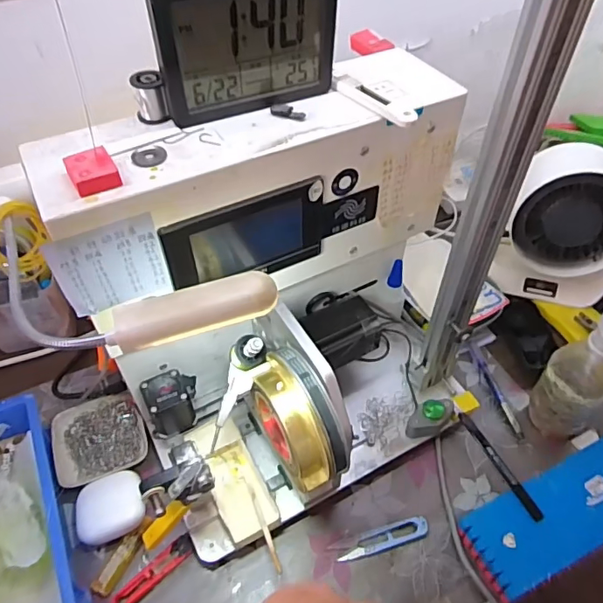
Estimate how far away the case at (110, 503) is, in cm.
52.7
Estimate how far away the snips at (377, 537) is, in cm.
51.7
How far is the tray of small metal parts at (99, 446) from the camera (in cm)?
57.6
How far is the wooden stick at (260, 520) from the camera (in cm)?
49.8
